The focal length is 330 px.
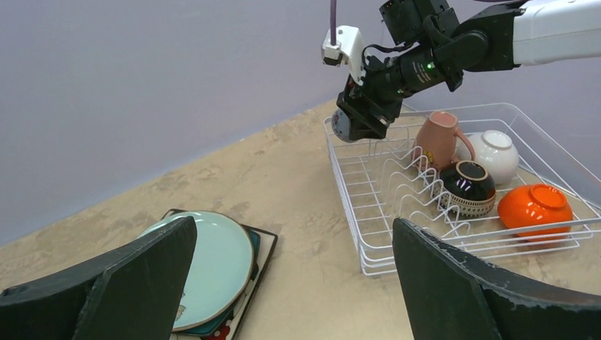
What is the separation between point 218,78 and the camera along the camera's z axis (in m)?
0.68

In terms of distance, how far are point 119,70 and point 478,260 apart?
24.22 inches

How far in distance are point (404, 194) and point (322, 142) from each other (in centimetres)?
22.8

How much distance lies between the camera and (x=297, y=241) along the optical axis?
56.7 centimetres

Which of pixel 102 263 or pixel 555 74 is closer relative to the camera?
pixel 102 263

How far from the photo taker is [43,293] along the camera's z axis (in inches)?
2.75

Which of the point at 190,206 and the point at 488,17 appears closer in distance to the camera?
the point at 488,17

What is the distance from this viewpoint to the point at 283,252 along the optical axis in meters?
0.55

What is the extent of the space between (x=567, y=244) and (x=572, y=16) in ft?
1.41

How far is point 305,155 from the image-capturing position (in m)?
0.74

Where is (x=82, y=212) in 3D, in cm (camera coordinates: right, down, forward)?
(-41.1, 8.0, 62.5)

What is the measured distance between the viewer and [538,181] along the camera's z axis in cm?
65.9

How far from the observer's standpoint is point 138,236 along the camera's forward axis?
0.58 metres

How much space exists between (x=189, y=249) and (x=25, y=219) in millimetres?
630

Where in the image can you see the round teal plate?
[218, 261]

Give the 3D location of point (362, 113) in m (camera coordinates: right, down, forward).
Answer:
(0.091, -0.082, 0.480)

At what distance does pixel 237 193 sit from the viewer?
2.141 ft

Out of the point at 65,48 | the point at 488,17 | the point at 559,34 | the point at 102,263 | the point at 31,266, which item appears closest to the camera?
the point at 102,263

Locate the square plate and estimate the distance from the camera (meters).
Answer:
[262,249], 0.529 meters
